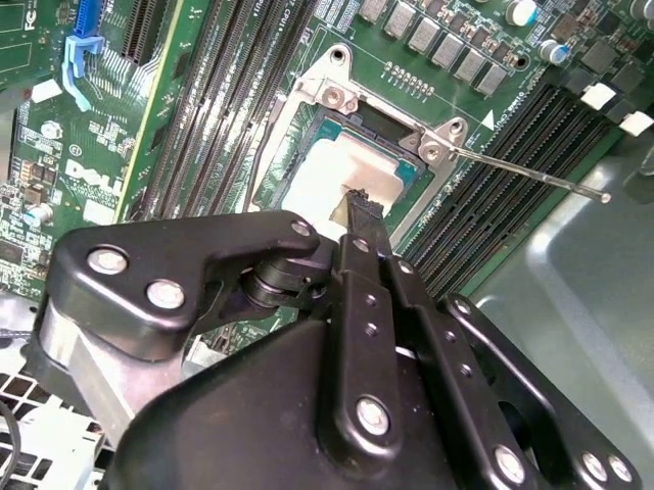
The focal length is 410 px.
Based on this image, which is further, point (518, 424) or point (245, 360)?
point (518, 424)

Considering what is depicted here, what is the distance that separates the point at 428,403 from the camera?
0.267 feet

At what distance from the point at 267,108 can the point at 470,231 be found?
10.8 cm

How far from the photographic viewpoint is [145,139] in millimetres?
143

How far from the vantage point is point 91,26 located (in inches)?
5.63

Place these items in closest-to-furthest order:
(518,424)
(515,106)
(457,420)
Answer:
(457,420), (518,424), (515,106)

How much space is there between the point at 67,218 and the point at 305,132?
0.123m

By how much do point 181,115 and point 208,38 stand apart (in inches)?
1.26

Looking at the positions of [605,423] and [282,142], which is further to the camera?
[282,142]

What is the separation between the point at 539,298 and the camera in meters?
0.176

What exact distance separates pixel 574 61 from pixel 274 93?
0.114 metres

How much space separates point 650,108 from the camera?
0.160m

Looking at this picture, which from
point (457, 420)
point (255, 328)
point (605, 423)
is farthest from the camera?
point (255, 328)

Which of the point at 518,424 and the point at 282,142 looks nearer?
the point at 518,424

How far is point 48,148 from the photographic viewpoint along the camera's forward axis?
0.174 meters

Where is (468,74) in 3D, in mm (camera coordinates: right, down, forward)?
(53, -62, 148)

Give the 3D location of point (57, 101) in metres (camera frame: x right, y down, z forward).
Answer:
(-0.109, -0.057, 0.163)

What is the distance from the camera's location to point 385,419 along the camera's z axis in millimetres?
63

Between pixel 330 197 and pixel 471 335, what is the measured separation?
0.087 meters

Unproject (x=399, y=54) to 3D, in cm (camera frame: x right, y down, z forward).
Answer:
(2.8, -7.0, 15.1)

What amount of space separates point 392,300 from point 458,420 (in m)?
0.043

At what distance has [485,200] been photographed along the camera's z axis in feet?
0.593

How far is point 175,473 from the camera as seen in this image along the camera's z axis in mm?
47
